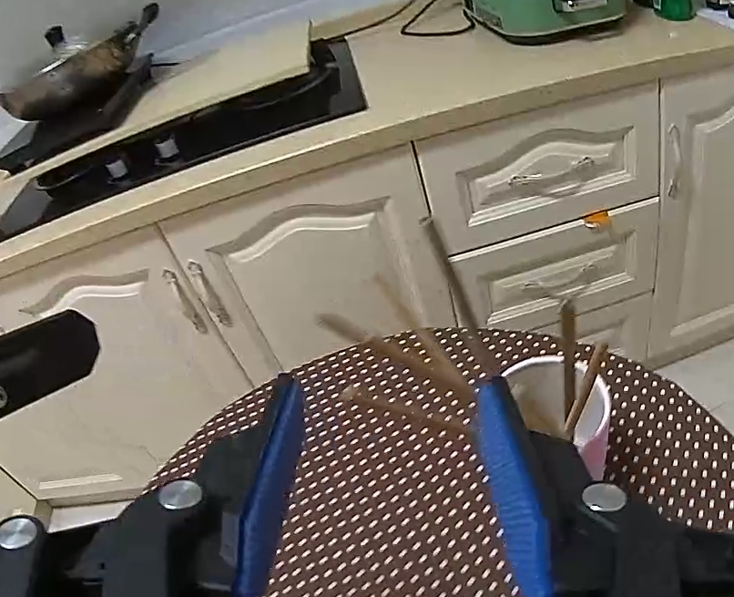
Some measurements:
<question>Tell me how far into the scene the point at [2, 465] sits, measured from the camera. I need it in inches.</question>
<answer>Approximately 47.2in</answer>
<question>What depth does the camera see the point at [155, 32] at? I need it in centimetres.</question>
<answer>Approximately 113.0cm</answer>
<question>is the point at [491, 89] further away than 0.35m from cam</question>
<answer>Yes</answer>
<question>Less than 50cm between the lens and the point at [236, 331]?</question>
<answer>No</answer>
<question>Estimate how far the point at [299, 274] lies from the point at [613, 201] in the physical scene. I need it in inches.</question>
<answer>Approximately 21.0in</answer>
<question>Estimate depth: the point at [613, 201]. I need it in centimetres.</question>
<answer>Approximately 86.6cm</answer>
